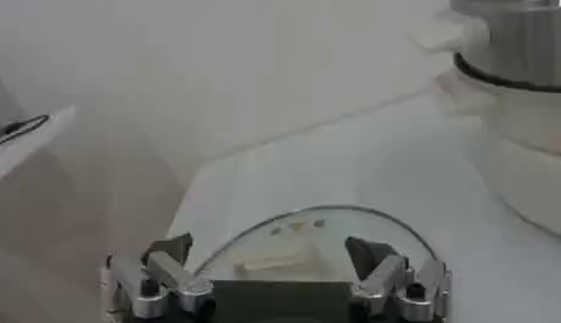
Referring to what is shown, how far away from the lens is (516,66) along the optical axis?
298 mm

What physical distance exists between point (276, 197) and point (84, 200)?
0.513m

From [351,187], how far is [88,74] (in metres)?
0.524

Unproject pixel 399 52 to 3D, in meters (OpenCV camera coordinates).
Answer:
(0.194, -0.180, 0.672)

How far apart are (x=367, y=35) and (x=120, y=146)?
1.692 feet

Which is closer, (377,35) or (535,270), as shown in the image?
(535,270)

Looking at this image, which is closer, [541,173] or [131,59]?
[541,173]

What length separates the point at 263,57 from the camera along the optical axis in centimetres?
69.2

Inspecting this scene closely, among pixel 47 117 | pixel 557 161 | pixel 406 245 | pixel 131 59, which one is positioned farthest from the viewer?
pixel 131 59

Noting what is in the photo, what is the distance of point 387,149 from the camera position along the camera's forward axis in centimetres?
59.3

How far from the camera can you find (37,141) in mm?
530

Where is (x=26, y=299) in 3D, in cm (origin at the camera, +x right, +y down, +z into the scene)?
(-68.1, 36.8, 104.9)

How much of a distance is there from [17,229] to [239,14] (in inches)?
29.27

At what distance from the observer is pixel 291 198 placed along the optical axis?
576 millimetres

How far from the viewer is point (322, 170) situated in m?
0.613

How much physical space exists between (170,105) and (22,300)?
744mm

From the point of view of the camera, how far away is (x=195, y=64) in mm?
705

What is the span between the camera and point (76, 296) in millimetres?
1029

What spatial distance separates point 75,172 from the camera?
838 millimetres

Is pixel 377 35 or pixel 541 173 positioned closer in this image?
pixel 541 173

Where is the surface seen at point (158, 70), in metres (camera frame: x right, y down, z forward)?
(-0.222, -0.165, 0.716)

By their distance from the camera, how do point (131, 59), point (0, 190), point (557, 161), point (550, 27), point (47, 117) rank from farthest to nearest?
point (0, 190), point (131, 59), point (47, 117), point (557, 161), point (550, 27)
